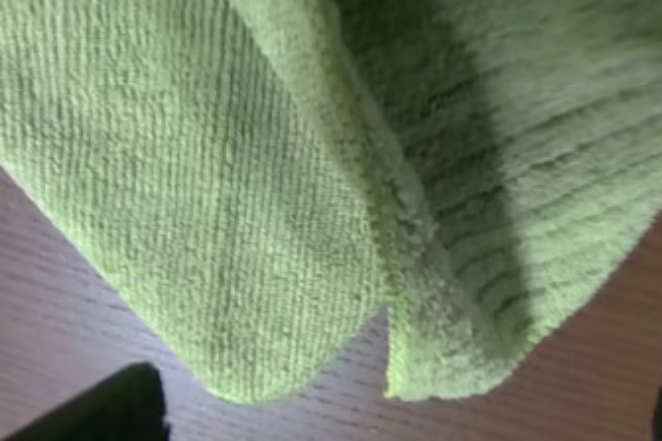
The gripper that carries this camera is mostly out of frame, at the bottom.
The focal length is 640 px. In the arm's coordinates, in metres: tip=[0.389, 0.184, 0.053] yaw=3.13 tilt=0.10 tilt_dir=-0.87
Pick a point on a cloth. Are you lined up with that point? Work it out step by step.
Cloth: pixel (432, 69)
Going straight down, the gripper lands at: (424, 238)
Offset right in the picture ~ 0.001 m
Offset up in the picture ~ 0.044 m
Picture right, in the arm's axes = (cos(yaw), sin(yaw)) = (cos(3.13), sin(3.13)) = (-1.000, 0.012)
Picture up, in the arm's axes = (-sin(yaw), cos(yaw)) = (-0.012, -1.000)
Move = offset right * picture right + offset up * picture up = 0.001 * (-1.000, 0.012) + 0.044 * (-0.012, -1.000) = (-0.002, -0.044) m
Target = tip + move = (0.389, 0.184) + (-0.002, -0.044) = (0.387, 0.140) m
Length of the move = sqrt((-0.002)**2 + (-0.044)**2) = 0.044 m
Lined up (within 0.02 m)? 0.044 >= 0.02, so no
